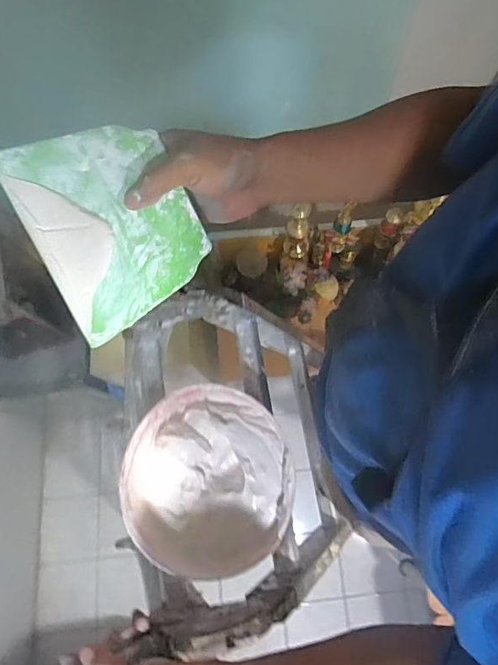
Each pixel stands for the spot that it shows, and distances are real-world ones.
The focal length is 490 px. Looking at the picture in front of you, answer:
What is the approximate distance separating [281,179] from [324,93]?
3.742 feet

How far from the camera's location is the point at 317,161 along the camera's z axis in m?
0.40

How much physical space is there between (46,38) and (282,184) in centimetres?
107.4

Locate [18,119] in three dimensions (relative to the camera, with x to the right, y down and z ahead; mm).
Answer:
(-636, -593, 1352)

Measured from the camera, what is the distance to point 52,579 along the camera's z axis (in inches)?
96.84

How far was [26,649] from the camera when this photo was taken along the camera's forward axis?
7.708ft

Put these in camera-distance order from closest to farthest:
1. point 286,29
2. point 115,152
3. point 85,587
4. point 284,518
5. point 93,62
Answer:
point 115,152
point 284,518
point 286,29
point 93,62
point 85,587

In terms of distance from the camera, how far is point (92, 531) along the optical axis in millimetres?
2531

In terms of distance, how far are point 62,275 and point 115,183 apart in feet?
0.29

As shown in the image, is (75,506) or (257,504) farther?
(75,506)

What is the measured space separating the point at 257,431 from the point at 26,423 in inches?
83.72

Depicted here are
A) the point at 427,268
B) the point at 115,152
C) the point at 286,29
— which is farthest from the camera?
the point at 286,29

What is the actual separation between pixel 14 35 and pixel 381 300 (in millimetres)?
1205

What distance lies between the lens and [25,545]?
8.091 feet

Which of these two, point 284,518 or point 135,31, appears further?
point 135,31

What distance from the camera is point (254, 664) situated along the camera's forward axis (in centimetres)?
48.9

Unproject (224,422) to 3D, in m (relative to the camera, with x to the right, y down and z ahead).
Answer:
(-0.029, 0.111, 0.638)

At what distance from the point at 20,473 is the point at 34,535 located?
0.30m

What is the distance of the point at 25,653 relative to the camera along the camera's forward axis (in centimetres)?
233.9

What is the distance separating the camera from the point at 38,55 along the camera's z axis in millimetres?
1187

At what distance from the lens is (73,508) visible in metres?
2.55

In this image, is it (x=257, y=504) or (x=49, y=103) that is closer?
(x=257, y=504)

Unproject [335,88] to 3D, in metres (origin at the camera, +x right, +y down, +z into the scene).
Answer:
(0.253, -0.715, 1.350)
